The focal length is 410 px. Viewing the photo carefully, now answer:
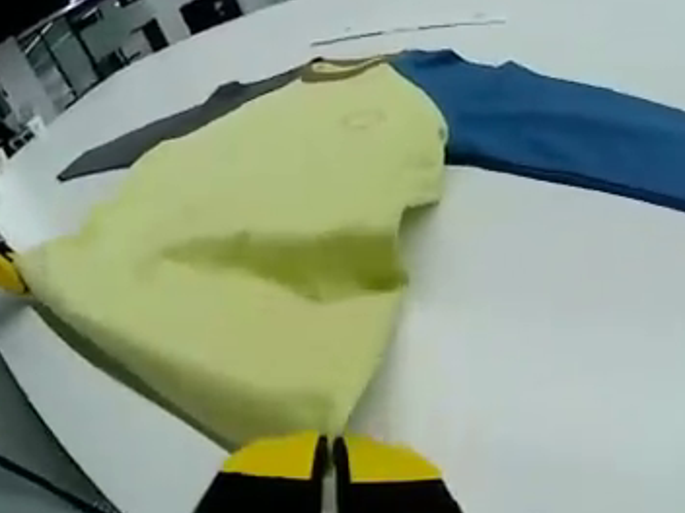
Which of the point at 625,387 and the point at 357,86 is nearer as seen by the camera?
the point at 625,387

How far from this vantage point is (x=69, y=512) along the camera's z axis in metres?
0.127

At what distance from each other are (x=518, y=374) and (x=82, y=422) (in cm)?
22.1

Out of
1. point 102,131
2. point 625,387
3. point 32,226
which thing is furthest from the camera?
point 102,131

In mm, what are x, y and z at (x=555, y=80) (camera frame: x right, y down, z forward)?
(171, -138, 273)

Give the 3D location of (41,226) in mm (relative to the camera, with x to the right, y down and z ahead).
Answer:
(-395, -37, 434)

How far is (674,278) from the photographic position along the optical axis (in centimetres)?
13.5

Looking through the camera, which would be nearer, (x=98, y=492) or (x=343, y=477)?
(x=343, y=477)

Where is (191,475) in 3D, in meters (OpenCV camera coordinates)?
(-0.062, 0.093, 0.147)

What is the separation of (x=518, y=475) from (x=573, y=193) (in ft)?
0.475

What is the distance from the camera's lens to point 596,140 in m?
0.209

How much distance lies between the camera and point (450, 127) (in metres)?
0.260

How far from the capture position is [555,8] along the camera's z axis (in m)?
0.410

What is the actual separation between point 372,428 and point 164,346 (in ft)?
0.342

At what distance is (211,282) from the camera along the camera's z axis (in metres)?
0.209

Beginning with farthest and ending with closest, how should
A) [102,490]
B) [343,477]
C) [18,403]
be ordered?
[18,403]
[102,490]
[343,477]

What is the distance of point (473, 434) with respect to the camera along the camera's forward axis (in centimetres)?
12.8

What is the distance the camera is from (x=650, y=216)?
0.161 metres

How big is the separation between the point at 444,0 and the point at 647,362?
633mm

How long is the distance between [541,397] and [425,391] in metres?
0.044

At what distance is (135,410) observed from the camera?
18.0cm

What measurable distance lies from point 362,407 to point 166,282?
137 mm

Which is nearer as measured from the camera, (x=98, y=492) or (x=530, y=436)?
(x=530, y=436)
